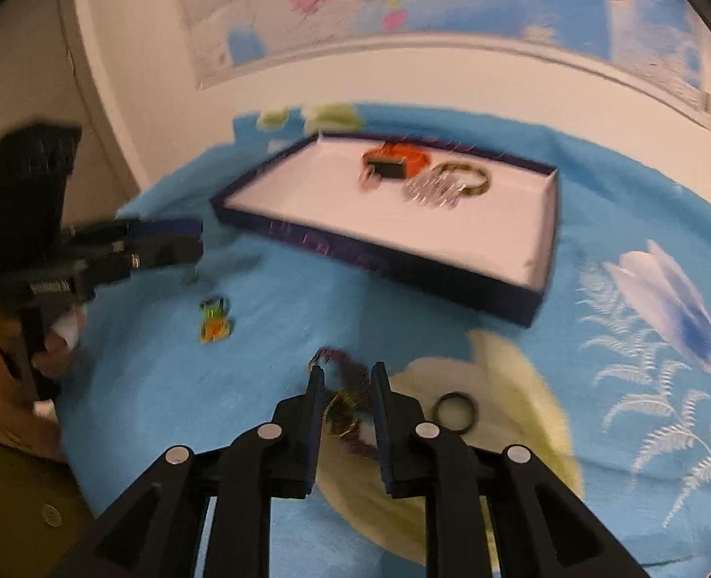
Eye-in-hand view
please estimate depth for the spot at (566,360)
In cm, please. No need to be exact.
roughly 14 centimeters

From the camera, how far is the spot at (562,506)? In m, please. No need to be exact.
roughly 0.04 meters

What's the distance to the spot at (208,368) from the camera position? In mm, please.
roughly 170 millimeters

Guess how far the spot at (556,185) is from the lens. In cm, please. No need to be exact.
roughly 22 centimeters

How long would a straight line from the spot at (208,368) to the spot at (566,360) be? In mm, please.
roughly 216 millimeters

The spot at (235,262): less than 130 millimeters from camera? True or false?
false

